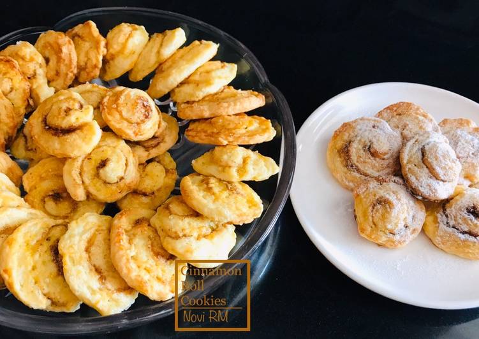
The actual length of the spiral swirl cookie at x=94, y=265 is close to 2.4 inches.
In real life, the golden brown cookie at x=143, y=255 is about 2.4 inches long.
